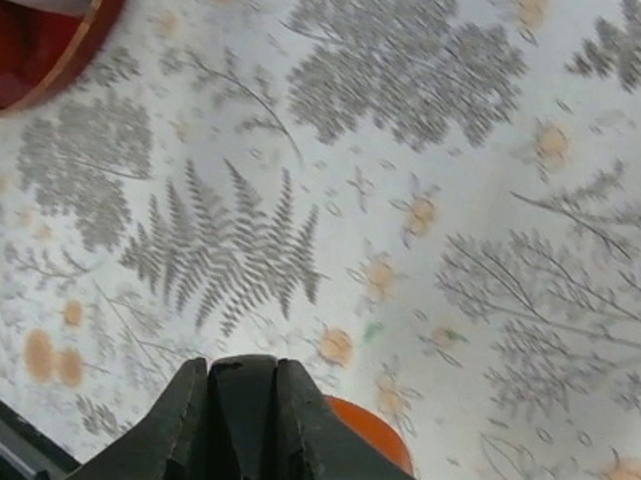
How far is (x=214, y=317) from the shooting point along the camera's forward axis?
1.295ft

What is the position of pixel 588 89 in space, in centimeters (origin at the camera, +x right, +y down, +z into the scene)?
(10.2, -5.7, 28.4)

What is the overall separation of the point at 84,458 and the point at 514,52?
37.2 cm

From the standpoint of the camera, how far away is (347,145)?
1.134 ft

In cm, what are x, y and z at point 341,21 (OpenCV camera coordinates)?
(0.9, -10.6, 35.0)

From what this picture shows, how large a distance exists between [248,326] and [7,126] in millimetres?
288

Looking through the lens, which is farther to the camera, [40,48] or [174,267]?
[40,48]

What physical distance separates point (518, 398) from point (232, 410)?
0.200 metres

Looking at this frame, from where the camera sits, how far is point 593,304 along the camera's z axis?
0.916ft

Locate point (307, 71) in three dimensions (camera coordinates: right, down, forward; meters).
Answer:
(-0.008, -0.085, 0.360)

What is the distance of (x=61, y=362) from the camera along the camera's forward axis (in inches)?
18.88

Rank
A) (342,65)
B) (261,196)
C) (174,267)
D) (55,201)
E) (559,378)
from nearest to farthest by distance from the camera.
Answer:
(559,378) < (342,65) < (261,196) < (174,267) < (55,201)

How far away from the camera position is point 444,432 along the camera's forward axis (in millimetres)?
312

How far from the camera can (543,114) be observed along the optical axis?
293mm

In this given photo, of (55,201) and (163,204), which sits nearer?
(163,204)

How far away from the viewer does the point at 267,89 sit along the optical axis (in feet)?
1.230

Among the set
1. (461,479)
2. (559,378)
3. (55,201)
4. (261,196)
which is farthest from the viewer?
(55,201)

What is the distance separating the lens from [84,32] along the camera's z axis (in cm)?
43.3

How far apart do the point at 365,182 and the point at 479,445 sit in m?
0.131

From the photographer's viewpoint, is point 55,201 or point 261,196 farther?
point 55,201

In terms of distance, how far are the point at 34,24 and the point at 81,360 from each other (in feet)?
0.810

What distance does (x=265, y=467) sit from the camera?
110mm

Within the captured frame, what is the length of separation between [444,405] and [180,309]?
6.79 inches
